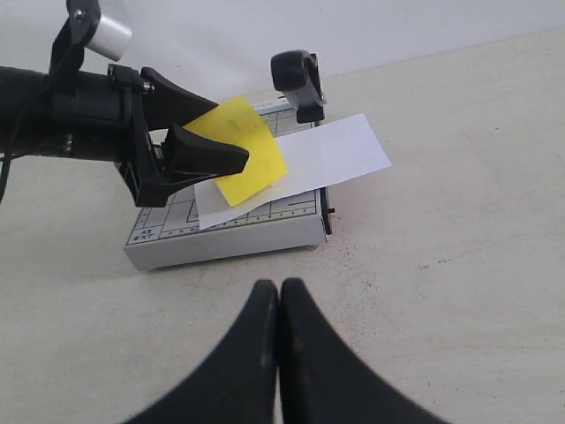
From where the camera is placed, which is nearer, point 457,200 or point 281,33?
point 457,200

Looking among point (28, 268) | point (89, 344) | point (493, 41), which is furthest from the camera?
point (493, 41)

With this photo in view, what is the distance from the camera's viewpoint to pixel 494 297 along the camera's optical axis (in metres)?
0.299

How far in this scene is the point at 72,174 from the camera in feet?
2.020

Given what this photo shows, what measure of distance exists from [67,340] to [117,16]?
0.872 feet

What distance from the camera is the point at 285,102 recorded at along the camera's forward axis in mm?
523

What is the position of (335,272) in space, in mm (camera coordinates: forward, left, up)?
(352, -44, -63)

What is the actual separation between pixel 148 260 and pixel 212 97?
0.368m

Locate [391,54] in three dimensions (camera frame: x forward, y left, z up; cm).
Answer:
(63.2, -15.9, 20.2)

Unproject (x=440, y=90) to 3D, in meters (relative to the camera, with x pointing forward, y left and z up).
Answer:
(0.541, -0.197, 0.128)

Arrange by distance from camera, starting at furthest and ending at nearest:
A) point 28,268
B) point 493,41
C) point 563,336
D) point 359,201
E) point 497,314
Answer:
point 493,41 → point 28,268 → point 359,201 → point 497,314 → point 563,336

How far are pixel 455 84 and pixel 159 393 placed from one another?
18.58 inches

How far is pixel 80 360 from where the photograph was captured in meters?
0.347

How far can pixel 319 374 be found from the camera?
0.073m

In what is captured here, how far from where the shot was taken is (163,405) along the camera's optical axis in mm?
63

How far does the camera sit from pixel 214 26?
0.624 meters

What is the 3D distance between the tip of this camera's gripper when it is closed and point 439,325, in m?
0.210

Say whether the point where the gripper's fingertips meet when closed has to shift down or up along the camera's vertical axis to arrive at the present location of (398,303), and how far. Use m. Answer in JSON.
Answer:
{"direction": "down", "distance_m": 0.047}

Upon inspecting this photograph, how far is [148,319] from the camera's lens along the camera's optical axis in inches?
14.30

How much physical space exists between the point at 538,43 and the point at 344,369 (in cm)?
63.6

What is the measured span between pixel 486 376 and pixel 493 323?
38 mm

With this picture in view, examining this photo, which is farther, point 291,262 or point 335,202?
point 335,202

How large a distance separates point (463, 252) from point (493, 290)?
0.039 metres

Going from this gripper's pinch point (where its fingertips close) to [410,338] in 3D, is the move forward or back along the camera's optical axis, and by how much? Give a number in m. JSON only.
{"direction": "forward", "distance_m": 0.170}

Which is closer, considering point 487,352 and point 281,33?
point 487,352

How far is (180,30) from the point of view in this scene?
2.066 ft

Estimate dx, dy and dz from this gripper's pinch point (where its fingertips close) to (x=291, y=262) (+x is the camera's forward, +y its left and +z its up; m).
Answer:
(0.253, -0.010, -0.027)
